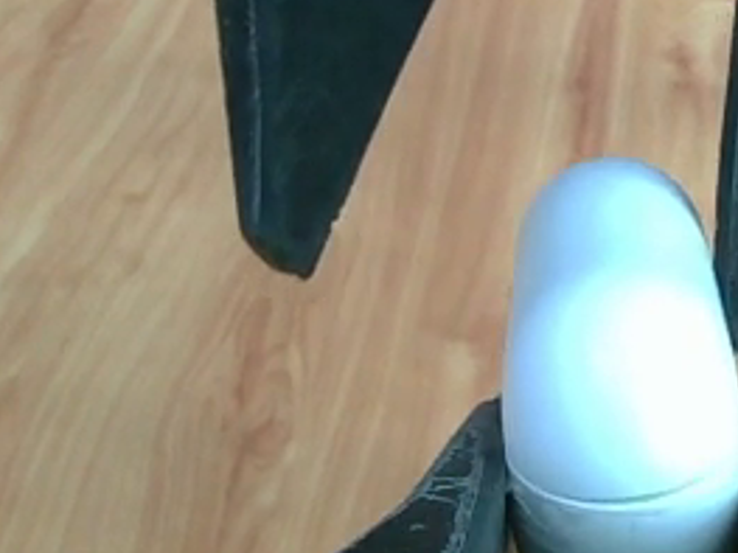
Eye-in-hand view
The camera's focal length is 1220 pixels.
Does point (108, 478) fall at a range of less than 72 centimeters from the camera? Yes.
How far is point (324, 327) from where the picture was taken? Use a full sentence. The depth of point (324, 327) is 51.4 centimeters.
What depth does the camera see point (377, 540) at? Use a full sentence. The camera sees point (377, 540) at a depth of 10.1 centimeters.
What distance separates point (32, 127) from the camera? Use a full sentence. Measured from the camera, point (32, 127) is 57.6 centimeters away.
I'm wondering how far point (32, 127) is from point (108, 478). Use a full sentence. The actual distance between point (108, 478) and point (32, 127) is close to 18.7 centimeters.
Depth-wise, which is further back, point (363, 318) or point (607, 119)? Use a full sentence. Between point (363, 318) and point (607, 119), the object deeper in the scene is point (607, 119).
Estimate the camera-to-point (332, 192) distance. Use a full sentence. The z-distance from the camera to point (332, 192) is 18.1 centimeters.
